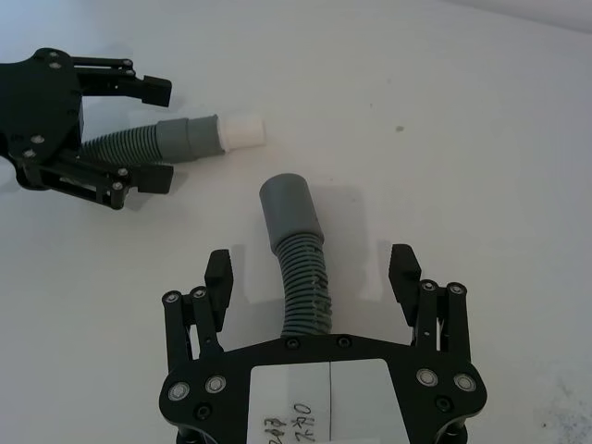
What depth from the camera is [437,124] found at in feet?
0.836

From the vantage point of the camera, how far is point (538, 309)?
7.39 inches

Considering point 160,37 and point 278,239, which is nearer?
point 278,239

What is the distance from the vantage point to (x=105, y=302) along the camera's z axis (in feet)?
0.763

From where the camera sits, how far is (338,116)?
0.275 meters

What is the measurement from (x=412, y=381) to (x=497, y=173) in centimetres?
17.2

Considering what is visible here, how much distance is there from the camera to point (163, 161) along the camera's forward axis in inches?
10.15

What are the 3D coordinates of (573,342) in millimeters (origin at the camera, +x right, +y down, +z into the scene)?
(137, 60, 178)

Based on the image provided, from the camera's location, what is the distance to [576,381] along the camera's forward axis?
17.1cm

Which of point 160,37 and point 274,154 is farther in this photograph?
point 160,37

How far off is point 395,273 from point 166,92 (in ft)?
0.711

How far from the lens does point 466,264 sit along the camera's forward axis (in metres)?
0.205

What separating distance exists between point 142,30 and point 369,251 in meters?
0.340

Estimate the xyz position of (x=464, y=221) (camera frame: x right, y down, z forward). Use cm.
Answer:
(10.1, 0.0, 21.7)

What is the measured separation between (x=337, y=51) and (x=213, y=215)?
18.1 centimetres

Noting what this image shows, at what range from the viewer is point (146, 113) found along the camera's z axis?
312mm

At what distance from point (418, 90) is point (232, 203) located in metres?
0.163

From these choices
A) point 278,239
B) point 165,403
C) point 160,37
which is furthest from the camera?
point 160,37

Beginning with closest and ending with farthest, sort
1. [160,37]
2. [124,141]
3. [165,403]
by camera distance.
[165,403] → [124,141] → [160,37]

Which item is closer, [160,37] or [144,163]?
[144,163]

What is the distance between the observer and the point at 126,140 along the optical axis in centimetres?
24.4

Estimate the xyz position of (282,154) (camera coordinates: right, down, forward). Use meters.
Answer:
(-0.010, -0.049, 0.265)

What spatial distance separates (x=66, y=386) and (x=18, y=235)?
0.424ft
